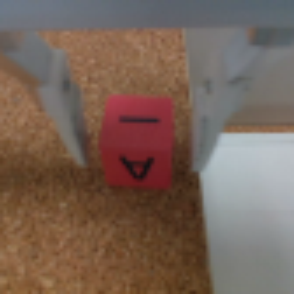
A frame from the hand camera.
> Does the pink block @ [134, 145] surpass 7 centimeters in width?
no
> Depth of the pink block @ [134, 145] from the viewer?
17.0 centimeters or so.
